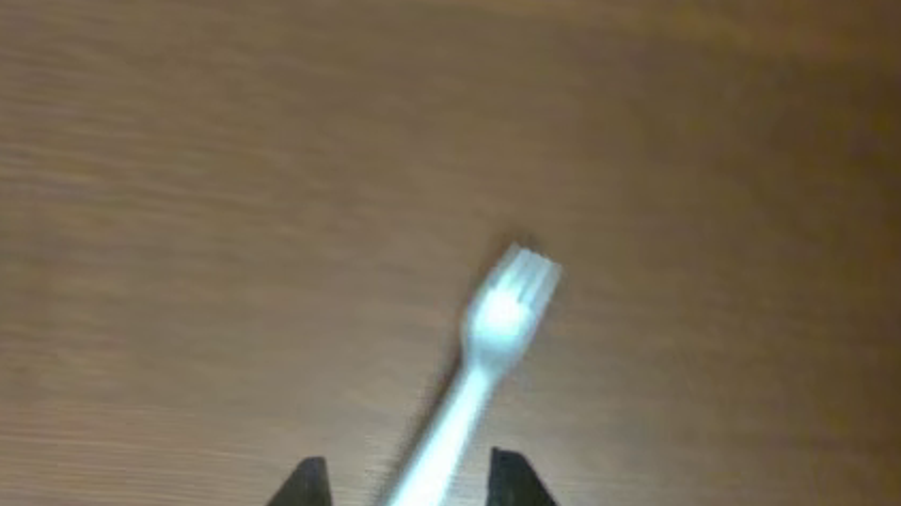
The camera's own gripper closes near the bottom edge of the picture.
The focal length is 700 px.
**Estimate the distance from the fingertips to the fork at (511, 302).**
Estimated at 22.2 cm.

